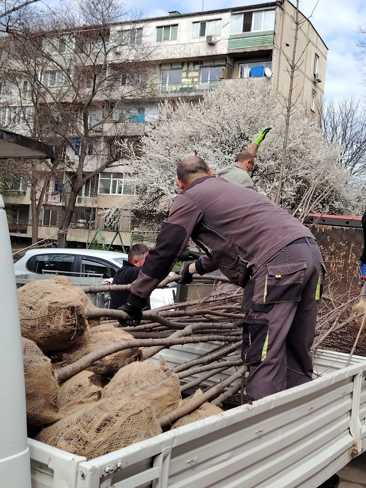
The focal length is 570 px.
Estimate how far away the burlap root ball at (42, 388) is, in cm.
224.0
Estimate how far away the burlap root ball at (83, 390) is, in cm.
258.8
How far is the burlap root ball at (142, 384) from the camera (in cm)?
261.7
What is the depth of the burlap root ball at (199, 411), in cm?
269.7
